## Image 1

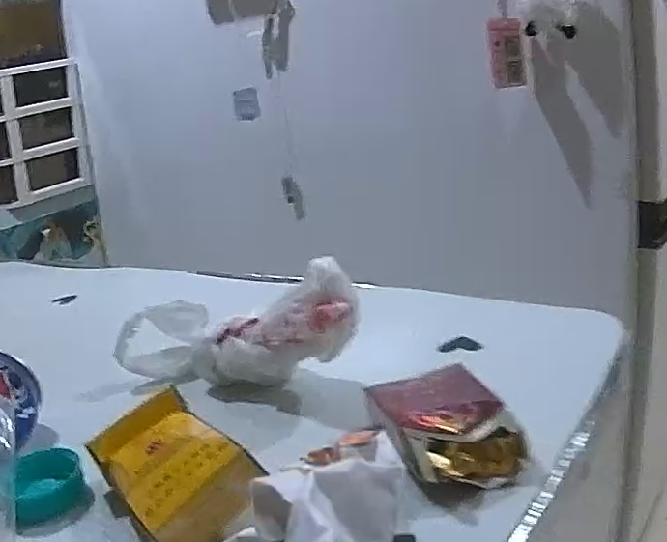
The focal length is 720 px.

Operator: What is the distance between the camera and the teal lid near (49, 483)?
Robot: Approx. 35.0 cm.
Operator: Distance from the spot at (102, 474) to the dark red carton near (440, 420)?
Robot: Approx. 16.6 cm.
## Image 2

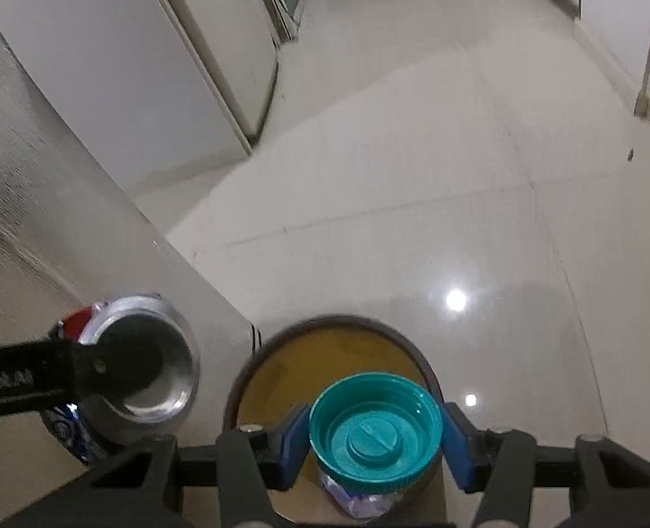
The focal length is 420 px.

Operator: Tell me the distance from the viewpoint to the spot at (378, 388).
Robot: Approx. 14.0 cm.
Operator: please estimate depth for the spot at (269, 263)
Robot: Approx. 90.6 cm.
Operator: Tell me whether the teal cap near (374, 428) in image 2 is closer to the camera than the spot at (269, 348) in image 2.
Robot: Yes.
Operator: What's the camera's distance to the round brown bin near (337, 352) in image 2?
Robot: Approx. 52.2 cm.
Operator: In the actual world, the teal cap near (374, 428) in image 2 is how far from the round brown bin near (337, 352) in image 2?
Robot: Approx. 39.7 cm.
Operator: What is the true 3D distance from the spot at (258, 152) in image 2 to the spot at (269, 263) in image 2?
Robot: Approx. 40.5 cm.
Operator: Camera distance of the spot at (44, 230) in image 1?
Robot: Approx. 146.7 cm.
